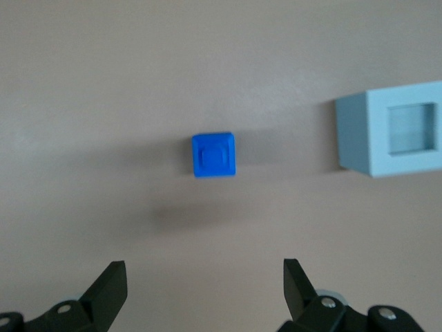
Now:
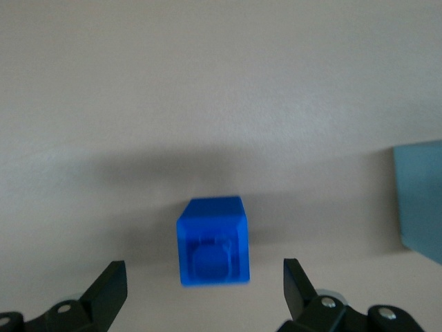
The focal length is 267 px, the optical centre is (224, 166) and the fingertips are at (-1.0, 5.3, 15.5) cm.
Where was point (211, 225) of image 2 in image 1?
[213, 138]
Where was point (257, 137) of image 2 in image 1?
[243, 91]
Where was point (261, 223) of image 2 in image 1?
[245, 151]
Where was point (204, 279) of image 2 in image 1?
[208, 170]
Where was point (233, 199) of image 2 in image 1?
[226, 133]
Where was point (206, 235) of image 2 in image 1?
[209, 144]
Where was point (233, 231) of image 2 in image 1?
[226, 142]
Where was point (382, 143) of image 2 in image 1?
[329, 96]
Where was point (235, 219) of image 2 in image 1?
[227, 135]
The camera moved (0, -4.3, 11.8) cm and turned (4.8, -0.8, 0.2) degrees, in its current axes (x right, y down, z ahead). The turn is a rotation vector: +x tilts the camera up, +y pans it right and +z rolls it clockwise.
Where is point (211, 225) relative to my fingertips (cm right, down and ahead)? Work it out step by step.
In image 1: (213, 138)
Lens distortion: small
Without the rotation = (213, 138) rotated by (-4.8, 0.8, -0.2) degrees = (217, 161)
Parallax in y = 161 - 225 = -64 px
Pixels from centre = 161 - 166 = -5 px
Depth = (focal length × move down - pixels from centre × move ahead) / parallax = (267 × (-4.3) - (-5) × 11.8) / (-64) = (-1148.1 - (-59)) / (-64) = -1089.1 / (-64) = 17.0 cm
Right of the camera = (x - centre x) × depth / focal length = (211 - 224) × 17.0 / 267 = -0.8 cm
Down from the camera = (y - centre y) × depth / focal length = (225 - 166) × 17.0 / 267 = 3.8 cm
Offset = (right, down, depth) - fingertips = (-0.8, 3.8, 17.0) - (-1.0, 5.3, 15.5) = (0.2, -1.5, 1.5) cm
Between the fingers? no
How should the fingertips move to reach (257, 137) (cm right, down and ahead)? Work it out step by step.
In image 1: (243, 91)
Lens distortion: small
Without the rotation = (243, 91) rotated by (-4.8, 0.8, -0.2) degrees = (246, 114)
Parallax in y = 114 - 137 = -23 px
Pixels from centre = 114 - 166 = -52 px
Depth = (focal length × move down - pixels from centre × move ahead) / parallax = (267 × (-4.3) - (-52) × 11.8) / (-23) = (-1148.1 - (-613.6)) / (-23) = -534.5 / (-23) = 23.2 cm
Right of the camera = (x - centre x) × depth / focal length = (257 - 224) × 23.2 / 267 = 2.9 cm
Down from the camera = (y - centre y) × depth / focal length = (137 - 166) × 23.2 / 267 = -2.5 cm
Offset = (right, down, depth) - fingertips = (2.9, -2.5, 23.2) - (-1.0, 5.3, 15.5) = (3.9, -7.8, 7.7) cm
Between the fingers? no
